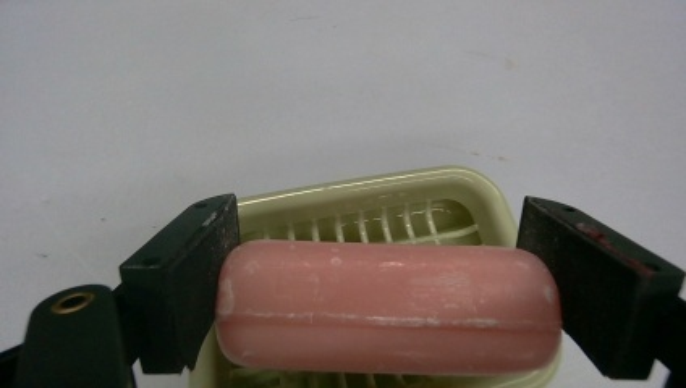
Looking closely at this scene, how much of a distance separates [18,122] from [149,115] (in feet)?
0.21

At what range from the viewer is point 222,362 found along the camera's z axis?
107 mm

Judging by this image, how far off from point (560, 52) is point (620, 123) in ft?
0.19

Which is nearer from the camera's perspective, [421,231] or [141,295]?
[141,295]

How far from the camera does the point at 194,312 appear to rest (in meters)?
0.07

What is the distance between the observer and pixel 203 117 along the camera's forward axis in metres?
0.18

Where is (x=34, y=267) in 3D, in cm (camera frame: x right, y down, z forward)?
(-13.0, 3.2, 14.8)

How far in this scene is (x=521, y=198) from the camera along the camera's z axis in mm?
175

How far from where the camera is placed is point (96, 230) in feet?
0.51

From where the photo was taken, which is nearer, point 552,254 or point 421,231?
point 552,254

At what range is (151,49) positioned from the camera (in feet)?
0.67

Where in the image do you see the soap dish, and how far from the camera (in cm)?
(453, 189), 14.3 cm

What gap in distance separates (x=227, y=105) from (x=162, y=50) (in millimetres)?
58

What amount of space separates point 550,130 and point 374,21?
125 mm

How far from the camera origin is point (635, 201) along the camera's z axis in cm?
17.7

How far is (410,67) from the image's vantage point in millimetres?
208

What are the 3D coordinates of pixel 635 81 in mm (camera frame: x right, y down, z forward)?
(181, -69, 214)

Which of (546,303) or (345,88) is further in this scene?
(345,88)
